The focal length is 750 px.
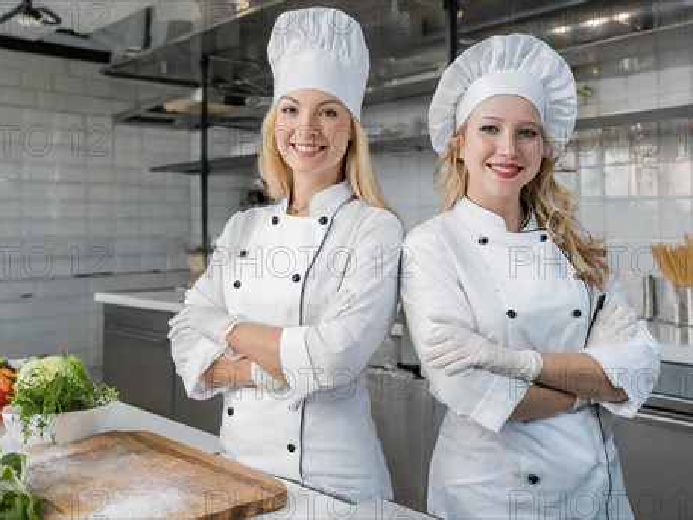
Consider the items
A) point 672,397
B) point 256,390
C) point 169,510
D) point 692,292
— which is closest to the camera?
point 169,510

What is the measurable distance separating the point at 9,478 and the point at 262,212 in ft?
3.08

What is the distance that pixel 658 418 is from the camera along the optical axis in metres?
2.43

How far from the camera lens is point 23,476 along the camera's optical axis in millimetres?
1199

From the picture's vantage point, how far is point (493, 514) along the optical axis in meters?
1.52

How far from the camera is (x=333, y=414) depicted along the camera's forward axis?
1651 millimetres

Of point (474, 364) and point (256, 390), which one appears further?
point (256, 390)

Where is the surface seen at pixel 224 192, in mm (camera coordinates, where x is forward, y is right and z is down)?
(5815, -944, -522)

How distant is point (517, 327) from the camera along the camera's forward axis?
1548 millimetres

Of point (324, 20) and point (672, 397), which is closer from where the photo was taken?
point (324, 20)

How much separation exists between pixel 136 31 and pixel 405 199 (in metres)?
1.67

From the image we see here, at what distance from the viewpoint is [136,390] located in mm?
4411

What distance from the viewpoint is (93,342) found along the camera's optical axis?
17.3 ft

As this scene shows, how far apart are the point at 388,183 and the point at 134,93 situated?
2308mm

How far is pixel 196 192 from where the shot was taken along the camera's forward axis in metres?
5.85

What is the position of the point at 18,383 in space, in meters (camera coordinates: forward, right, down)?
(1.57, -0.68, 0.26)

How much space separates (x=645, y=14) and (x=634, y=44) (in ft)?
0.56

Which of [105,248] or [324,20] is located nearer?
[324,20]

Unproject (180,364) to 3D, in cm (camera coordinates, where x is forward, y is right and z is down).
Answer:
(176, -39, 24)

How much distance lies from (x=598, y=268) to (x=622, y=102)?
191cm

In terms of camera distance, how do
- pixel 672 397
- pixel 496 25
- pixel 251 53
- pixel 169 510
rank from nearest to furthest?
pixel 169 510, pixel 672 397, pixel 496 25, pixel 251 53

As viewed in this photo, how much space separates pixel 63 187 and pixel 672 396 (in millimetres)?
4090

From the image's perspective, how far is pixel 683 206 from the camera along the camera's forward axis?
3.12 metres
